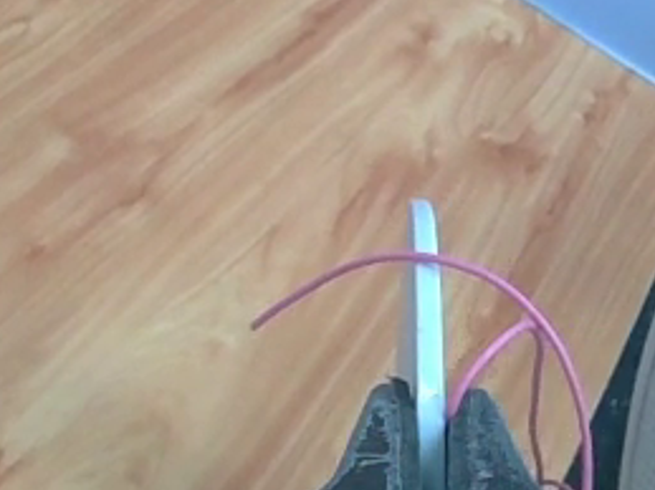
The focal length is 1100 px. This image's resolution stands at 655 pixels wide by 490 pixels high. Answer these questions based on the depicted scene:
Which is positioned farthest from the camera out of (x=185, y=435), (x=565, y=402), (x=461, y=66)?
(x=461, y=66)

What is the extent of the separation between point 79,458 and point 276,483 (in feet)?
0.27

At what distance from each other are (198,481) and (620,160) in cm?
37.1

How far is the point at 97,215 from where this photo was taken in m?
0.53

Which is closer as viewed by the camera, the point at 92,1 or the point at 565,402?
the point at 565,402

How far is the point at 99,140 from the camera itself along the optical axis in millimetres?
561

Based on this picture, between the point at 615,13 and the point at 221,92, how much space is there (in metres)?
0.38

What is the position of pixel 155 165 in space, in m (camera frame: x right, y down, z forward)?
(-0.084, -0.039, 0.562)

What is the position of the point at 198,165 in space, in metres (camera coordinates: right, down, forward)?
(-0.064, -0.040, 0.572)

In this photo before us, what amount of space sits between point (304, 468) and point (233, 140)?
0.642 ft

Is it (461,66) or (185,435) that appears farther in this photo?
(461,66)

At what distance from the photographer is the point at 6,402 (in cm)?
45.4

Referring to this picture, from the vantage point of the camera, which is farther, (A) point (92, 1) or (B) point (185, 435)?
(A) point (92, 1)

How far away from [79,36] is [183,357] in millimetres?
209

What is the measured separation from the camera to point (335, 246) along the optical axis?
565mm

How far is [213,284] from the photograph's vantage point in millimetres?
525

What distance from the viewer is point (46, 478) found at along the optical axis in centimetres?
43.7

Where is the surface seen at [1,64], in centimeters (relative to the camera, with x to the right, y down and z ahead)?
(-16.3, -9.1, 57.5)

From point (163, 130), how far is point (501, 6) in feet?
0.97

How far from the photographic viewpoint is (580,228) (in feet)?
2.09

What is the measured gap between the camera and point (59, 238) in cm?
51.4

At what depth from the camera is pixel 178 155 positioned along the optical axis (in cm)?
57.3

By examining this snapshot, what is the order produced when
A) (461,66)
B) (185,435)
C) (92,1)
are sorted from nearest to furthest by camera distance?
(185,435)
(92,1)
(461,66)
